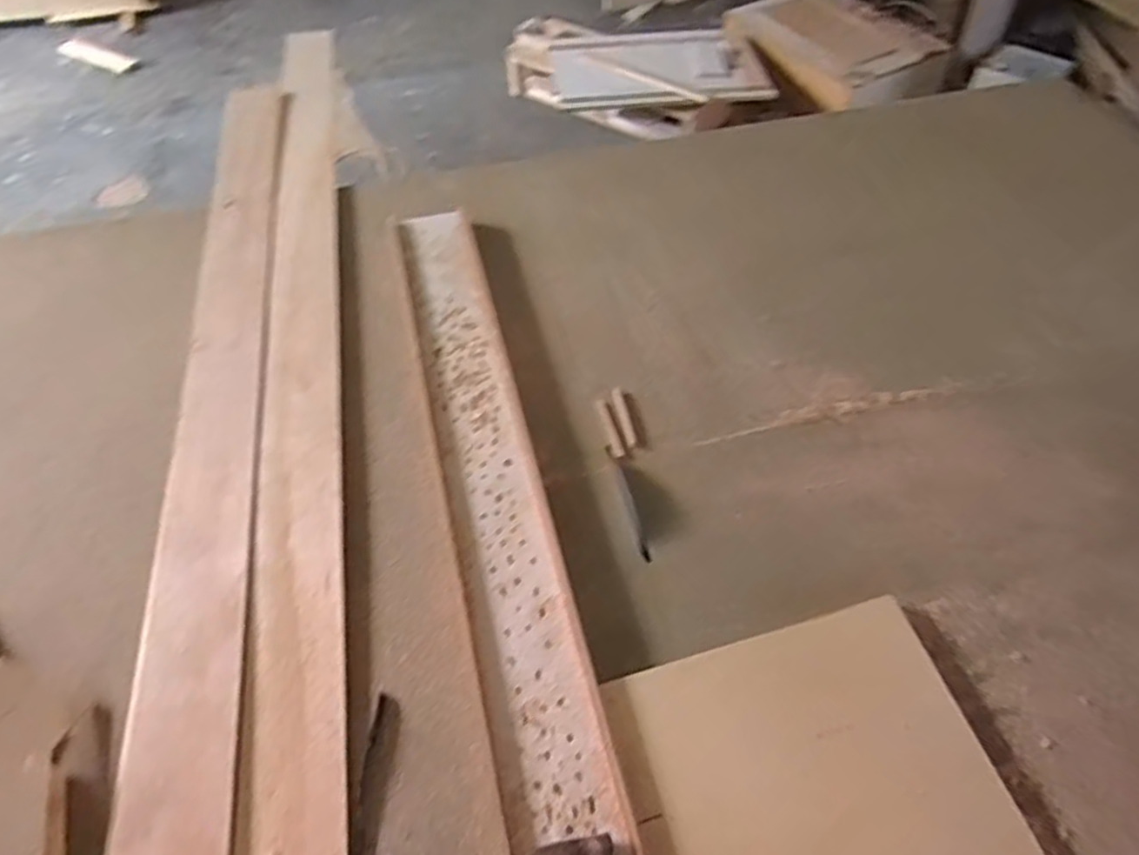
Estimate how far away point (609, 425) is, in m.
0.855
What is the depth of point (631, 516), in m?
0.781
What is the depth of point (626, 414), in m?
0.868
